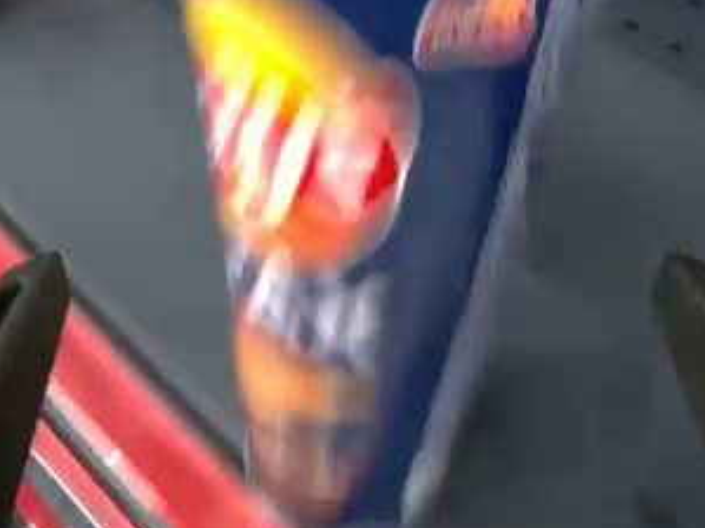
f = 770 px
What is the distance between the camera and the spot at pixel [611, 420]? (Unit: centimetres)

27.5 centimetres

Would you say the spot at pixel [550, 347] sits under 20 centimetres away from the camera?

No

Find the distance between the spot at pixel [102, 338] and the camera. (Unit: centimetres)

28.0 centimetres

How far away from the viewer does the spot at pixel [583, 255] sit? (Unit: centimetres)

32.2 centimetres

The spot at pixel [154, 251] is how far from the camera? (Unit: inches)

12.1 inches

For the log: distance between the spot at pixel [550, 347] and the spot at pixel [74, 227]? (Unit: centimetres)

19.4 centimetres

